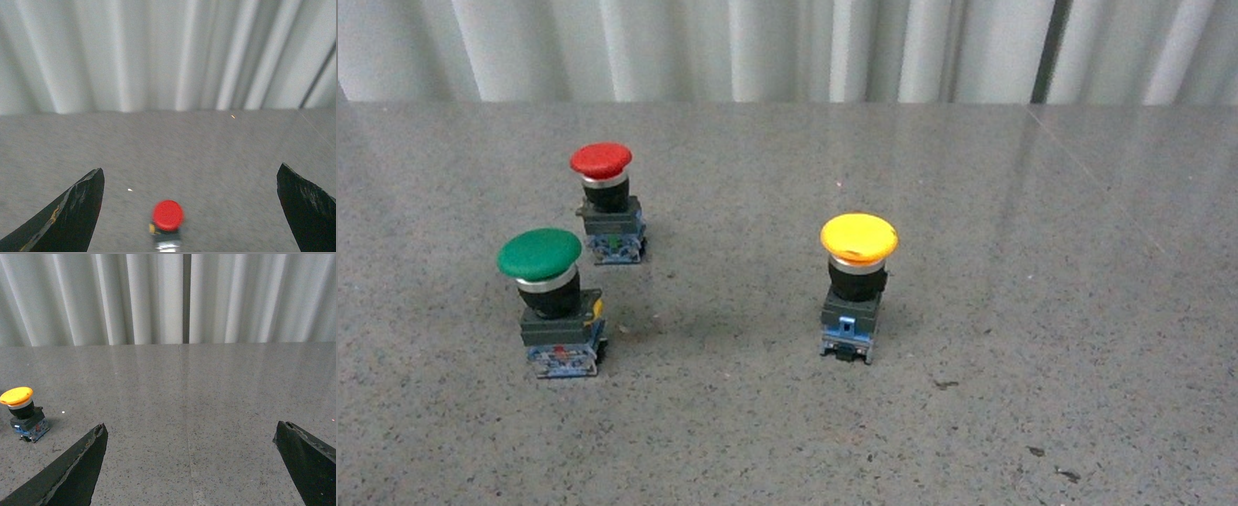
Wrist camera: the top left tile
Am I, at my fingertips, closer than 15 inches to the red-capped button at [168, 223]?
Yes

